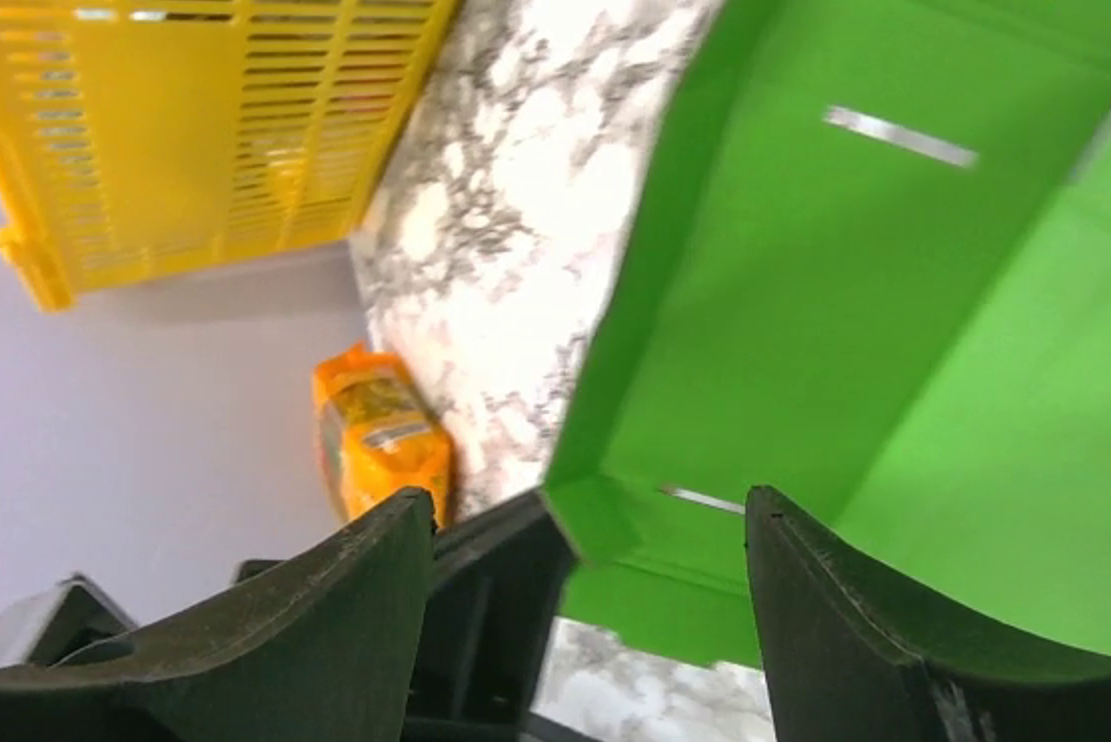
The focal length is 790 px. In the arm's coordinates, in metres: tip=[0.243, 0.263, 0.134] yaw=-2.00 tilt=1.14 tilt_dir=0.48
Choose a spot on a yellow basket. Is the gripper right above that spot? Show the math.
Yellow basket: pixel (198, 89)
Where the gripper would land: (982, 411)
Error right in the image ≈ -0.365 m
Error up in the image ≈ 0.108 m
Image right, in the arm's axes = (cos(yaw), sin(yaw)) = (cos(-2.00), sin(-2.00)) = (-0.416, -0.909)
Image up, in the arm's axes = (-sin(yaw), cos(yaw)) = (0.909, -0.416)
Move = error right × image right + error up × image up = -0.365 × (-0.416, -0.909) + 0.108 × (0.909, -0.416) = (0.250, 0.287) m
Target = tip + move = (0.243, 0.263) + (0.250, 0.287) = (0.493, 0.550) m
Length of the move = √(0.250² + 0.287²) = 0.381 m
Lined up (within 0.02 m)? 0.381 ≥ 0.02, so no
